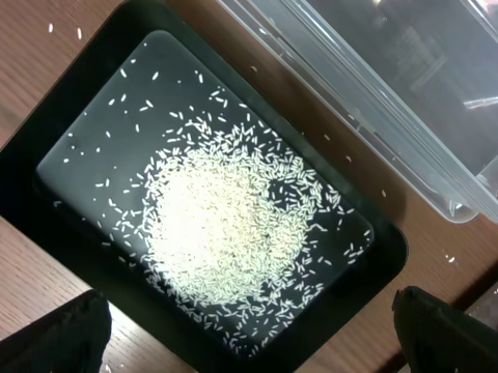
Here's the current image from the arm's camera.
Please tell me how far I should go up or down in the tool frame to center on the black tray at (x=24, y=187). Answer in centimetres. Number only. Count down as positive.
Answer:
4.3
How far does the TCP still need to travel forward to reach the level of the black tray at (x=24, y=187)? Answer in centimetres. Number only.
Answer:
16.5
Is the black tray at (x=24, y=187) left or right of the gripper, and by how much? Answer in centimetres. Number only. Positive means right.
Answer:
-17.7
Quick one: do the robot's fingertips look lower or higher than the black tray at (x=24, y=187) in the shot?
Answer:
lower
